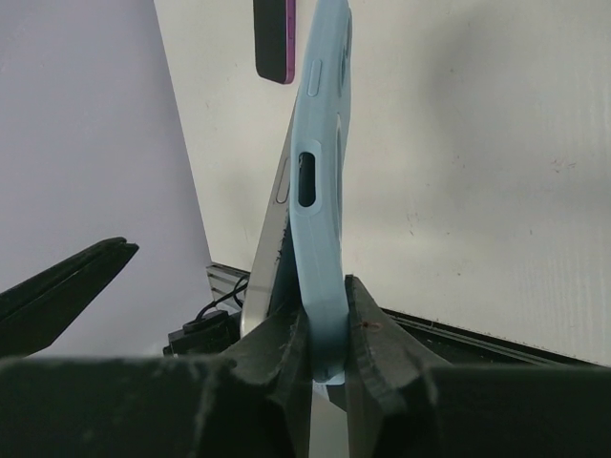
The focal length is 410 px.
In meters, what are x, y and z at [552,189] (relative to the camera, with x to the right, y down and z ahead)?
(0.130, -0.021, 0.208)

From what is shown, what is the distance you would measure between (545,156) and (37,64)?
2.531 feet

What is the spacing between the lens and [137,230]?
30.61 inches

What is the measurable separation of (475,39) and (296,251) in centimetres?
19.0

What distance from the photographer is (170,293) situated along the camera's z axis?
81.3cm

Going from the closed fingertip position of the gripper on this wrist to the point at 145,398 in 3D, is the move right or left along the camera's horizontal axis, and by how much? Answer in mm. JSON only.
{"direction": "left", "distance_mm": 22}

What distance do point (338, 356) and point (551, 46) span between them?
0.614 feet

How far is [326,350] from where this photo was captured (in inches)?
4.25

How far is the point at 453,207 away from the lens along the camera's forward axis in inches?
10.50

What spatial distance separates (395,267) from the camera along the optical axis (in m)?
0.332

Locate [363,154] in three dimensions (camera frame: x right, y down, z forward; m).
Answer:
(0.048, -0.061, 0.336)

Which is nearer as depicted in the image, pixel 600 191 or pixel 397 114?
pixel 600 191

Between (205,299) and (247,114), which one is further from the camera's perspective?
(205,299)

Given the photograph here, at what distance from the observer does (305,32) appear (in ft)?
1.206

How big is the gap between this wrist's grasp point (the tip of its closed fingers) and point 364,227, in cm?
21.4

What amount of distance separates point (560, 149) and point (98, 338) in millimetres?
779

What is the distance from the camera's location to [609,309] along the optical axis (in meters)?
0.194

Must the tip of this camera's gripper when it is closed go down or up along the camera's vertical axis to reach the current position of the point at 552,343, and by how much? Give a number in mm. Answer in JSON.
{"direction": "down", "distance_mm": 47}

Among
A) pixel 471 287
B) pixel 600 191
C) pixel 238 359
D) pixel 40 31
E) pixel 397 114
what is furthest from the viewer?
pixel 40 31

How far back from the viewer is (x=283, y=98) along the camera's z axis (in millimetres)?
429

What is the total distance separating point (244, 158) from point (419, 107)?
0.318 m

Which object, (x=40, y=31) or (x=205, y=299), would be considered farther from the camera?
(x=205, y=299)

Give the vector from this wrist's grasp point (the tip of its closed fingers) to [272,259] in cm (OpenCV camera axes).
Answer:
(-1.9, -1.0, -2.9)

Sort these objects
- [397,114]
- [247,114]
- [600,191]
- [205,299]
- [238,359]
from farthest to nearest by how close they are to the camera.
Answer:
[205,299], [247,114], [397,114], [600,191], [238,359]

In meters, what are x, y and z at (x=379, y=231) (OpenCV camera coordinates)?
(0.062, 0.002, 0.340)

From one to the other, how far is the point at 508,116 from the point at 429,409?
224mm

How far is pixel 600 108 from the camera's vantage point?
0.180 metres
